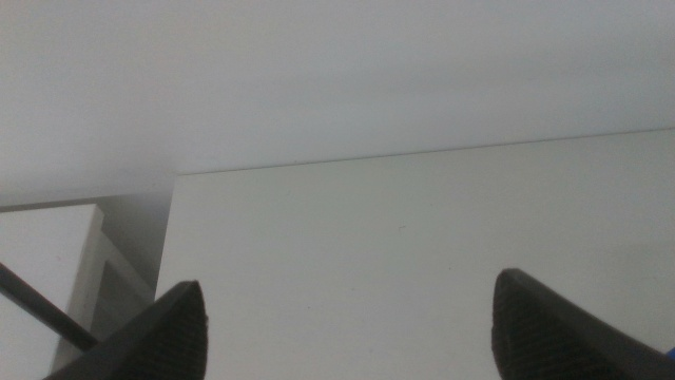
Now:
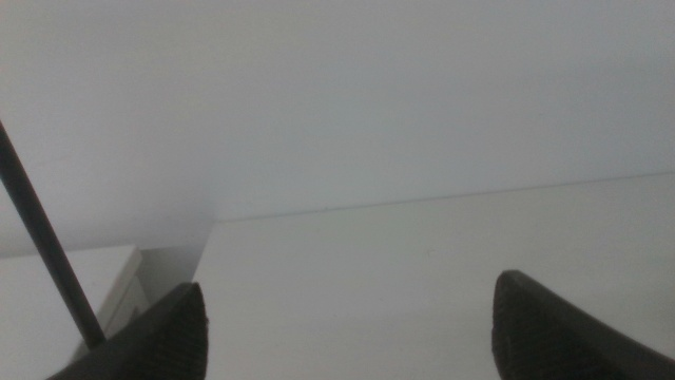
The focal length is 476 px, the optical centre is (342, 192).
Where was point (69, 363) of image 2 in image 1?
[60, 363]
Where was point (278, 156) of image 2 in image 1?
[241, 118]
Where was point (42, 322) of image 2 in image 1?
[16, 308]
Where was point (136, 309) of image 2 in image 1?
[107, 265]
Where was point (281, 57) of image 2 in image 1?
[237, 19]
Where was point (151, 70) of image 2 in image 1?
[77, 33]
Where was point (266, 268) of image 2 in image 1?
[239, 242]
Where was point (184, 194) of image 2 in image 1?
[138, 153]
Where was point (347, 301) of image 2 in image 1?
[323, 287]
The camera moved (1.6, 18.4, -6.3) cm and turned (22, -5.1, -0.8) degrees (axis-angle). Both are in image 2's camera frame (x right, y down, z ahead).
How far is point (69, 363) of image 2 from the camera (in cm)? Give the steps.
Match in image 1: (60, 363)
Lens distortion: small
Without the rotation = (60, 363) rotated by (-22, 5.1, 0.8) degrees = (50, 593)
Shift in y = 593 - 363 = 230 px
Pixels from centre = 593 - 192 = 401 px
Depth = (focal length * move down - pixels from centre * move ahead) / shift = (476 * 18.4 - 401 * (-6.3)) / 230 = (8758.4 - (-2526.3)) / 230 = 11284.7 / 230 = 49.1 cm
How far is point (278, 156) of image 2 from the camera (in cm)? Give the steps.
Match in image 1: (241, 118)
Lens distortion: small
Without the rotation = (241, 118) rotated by (-22, 5.1, 0.8) degrees = (284, 302)
Shift in y = 302 - 156 = 146 px
Pixels from centre = 302 - 192 = 110 px
Depth = (focal length * move down - pixels from centre * move ahead) / shift = (476 * 18.4 - 110 * (-6.3)) / 146 = (8758.4 - (-693)) / 146 = 9451.4 / 146 = 64.7 cm
